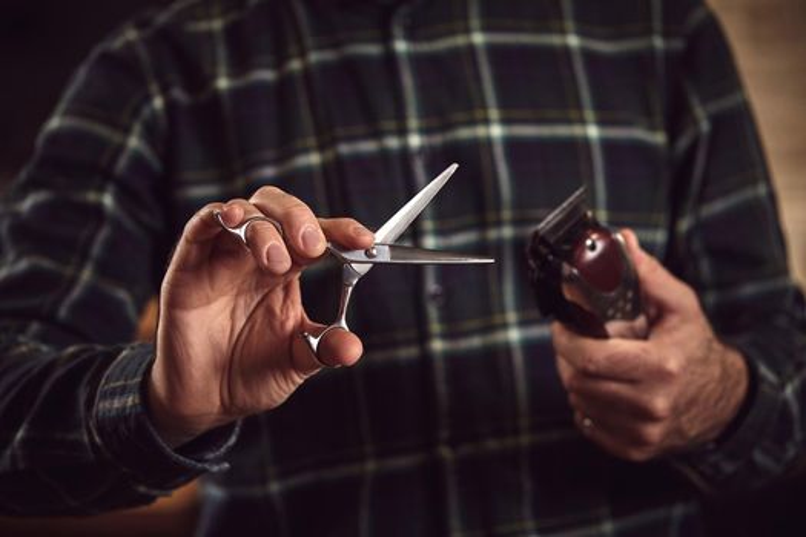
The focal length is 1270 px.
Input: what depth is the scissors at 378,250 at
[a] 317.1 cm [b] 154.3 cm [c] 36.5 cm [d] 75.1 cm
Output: [d] 75.1 cm
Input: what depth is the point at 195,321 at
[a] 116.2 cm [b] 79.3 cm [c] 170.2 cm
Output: [b] 79.3 cm
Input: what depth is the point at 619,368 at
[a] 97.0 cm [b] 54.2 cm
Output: [a] 97.0 cm
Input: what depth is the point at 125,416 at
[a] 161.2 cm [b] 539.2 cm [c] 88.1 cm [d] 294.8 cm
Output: [c] 88.1 cm
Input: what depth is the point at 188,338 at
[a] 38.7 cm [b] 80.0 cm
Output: [b] 80.0 cm
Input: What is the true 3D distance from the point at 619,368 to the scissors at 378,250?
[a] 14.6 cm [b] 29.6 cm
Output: [b] 29.6 cm
